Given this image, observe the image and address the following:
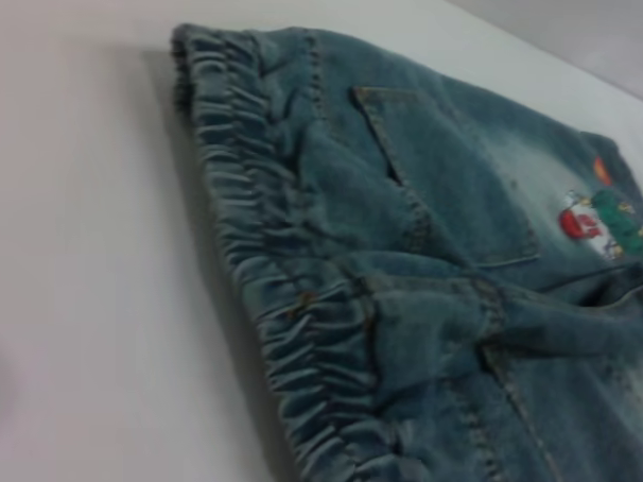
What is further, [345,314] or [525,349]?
[525,349]

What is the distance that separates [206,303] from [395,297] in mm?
78

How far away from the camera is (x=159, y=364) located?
0.757ft

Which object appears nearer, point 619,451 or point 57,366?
point 57,366

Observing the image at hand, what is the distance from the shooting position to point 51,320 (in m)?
0.213

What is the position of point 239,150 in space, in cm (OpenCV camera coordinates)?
(-3.6, -4.0, 28.4)

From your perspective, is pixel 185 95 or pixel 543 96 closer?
pixel 185 95

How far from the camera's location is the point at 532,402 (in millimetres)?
347

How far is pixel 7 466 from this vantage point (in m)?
0.185

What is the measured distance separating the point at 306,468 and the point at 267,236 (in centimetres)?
9.4

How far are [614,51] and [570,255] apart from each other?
34.0 cm

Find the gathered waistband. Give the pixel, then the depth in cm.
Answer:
[287, 303], 24.6 cm

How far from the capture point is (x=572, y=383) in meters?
0.384

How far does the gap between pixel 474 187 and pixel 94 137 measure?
24.3 cm

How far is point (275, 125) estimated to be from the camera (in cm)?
31.1

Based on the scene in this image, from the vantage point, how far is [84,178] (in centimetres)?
24.7

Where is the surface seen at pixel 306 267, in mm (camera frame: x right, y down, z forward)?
(-6, 11, 265)

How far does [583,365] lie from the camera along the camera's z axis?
0.401 metres
